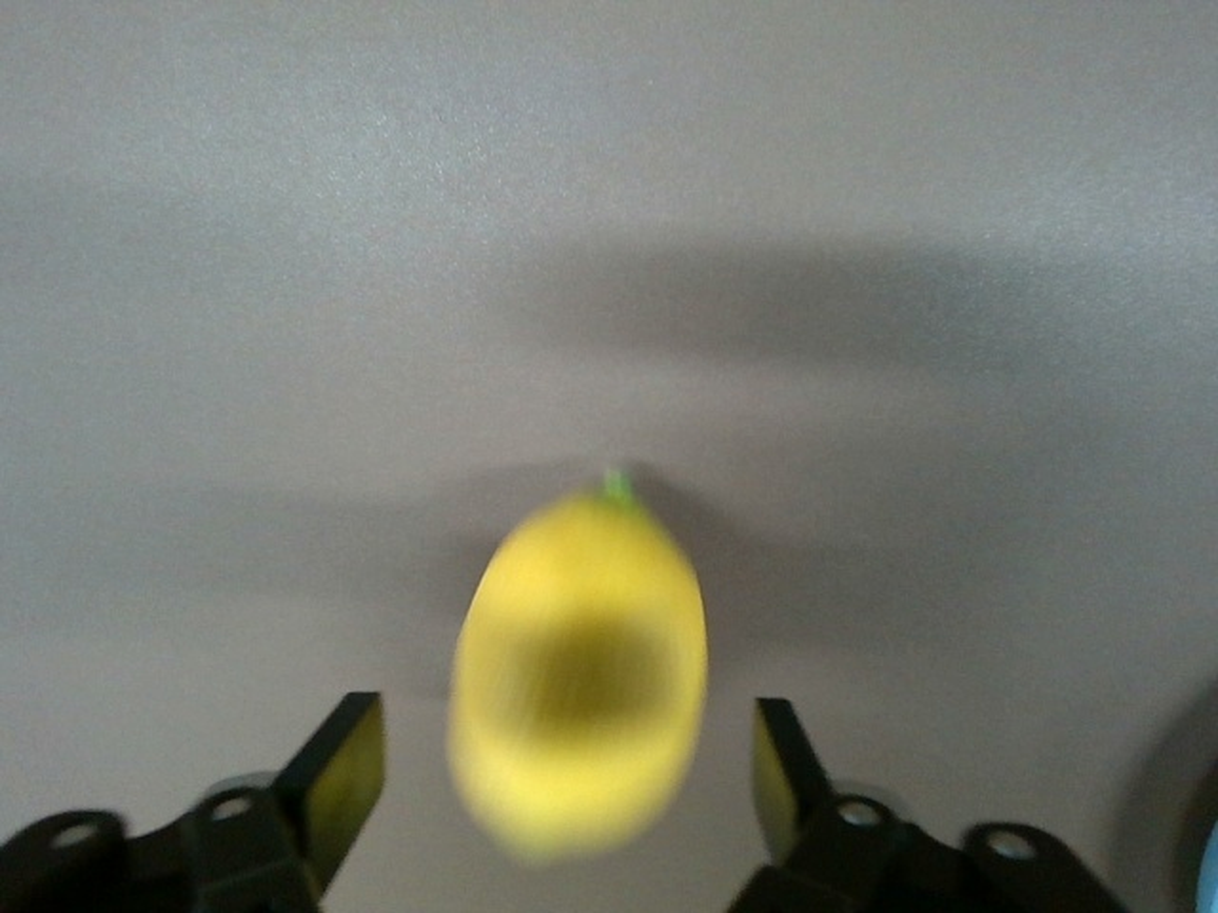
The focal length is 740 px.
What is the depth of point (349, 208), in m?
0.21
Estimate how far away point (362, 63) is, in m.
0.20
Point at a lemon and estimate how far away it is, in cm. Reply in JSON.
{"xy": [581, 645], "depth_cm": 18.2}
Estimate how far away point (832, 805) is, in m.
0.11
